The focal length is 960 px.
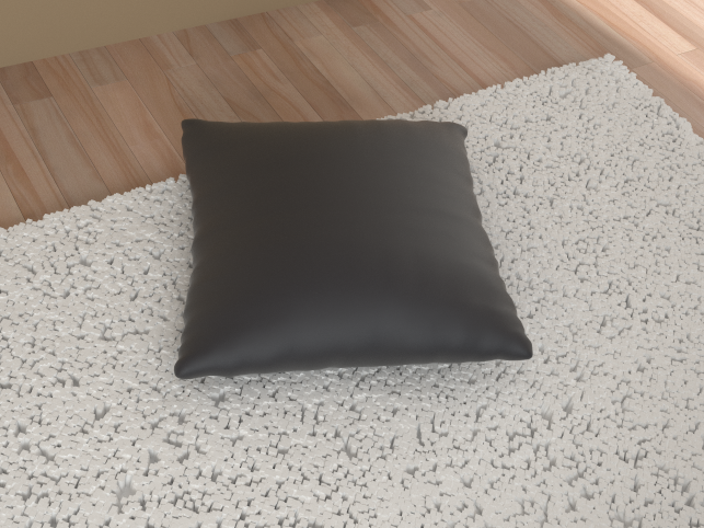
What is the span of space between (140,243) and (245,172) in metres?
0.24

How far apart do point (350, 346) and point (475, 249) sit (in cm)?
29

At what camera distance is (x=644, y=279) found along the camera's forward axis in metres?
1.89

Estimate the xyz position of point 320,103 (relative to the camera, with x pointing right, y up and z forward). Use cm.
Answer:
(-7, 37, 218)

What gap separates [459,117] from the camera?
217 centimetres

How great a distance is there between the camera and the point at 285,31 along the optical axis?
236cm

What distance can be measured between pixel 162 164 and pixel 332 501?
831 mm

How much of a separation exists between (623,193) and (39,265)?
47.4 inches

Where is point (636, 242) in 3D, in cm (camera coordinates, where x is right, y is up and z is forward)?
(58, 4, 196)

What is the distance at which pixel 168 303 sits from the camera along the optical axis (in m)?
1.68

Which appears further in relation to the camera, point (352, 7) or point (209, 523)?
point (352, 7)

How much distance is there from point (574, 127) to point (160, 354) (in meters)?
1.11

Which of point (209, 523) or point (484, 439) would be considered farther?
point (484, 439)

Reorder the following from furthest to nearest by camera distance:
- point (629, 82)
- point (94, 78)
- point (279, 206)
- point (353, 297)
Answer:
point (629, 82) > point (94, 78) > point (279, 206) > point (353, 297)

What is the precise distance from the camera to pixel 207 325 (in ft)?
5.04

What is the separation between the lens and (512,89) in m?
2.27

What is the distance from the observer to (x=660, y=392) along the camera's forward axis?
1708mm

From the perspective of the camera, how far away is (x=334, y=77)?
226 centimetres

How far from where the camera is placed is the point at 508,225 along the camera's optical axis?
194 centimetres

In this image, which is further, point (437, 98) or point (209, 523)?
point (437, 98)

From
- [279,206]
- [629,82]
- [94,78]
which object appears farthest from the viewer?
[629,82]

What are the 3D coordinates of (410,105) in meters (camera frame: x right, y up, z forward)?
(0.14, 0.37, 2.22)

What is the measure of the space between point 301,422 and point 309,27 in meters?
1.18
